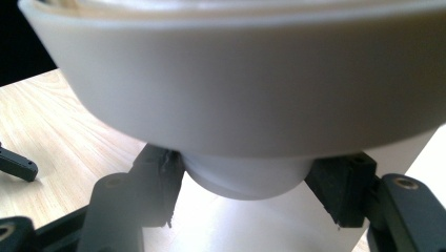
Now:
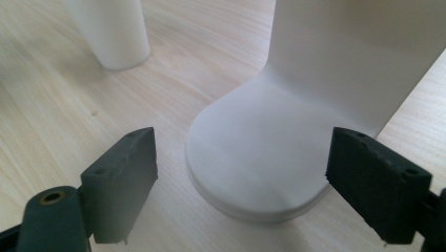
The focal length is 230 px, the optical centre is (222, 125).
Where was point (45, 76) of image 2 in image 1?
[32, 182]
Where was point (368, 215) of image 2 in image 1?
on the gripper
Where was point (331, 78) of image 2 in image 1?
[299, 201]
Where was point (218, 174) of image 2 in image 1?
out of view
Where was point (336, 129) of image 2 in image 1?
on the gripper
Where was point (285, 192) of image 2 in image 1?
out of view
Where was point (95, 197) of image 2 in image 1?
on the gripper
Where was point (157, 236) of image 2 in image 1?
out of view
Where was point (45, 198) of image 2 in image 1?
on the gripper
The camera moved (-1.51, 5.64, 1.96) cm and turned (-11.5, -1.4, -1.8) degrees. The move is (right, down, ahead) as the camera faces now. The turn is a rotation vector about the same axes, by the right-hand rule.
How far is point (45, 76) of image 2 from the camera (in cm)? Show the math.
Match in image 1: (32, 182)
Lens distortion: small
Without the rotation = (32, 182) rotated by (11.5, 1.4, 1.8) degrees = (45, 129)
Disparity in y = 129 - 76 = 53 px
Pixels from centre = 129 - 125 = 4 px
Depth = (focal length * move down - pixels from centre * move ahead) / disparity = (230 * 5.64 - 4 * 1.96) / 53 = (1297.2 - 7.84) / 53 = 1289.36 / 53 = 24.3 cm
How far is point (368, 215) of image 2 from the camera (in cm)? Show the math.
Match in image 1: it moves with the camera, so can't triangulate
Estimated depth ≈ 7.7 cm
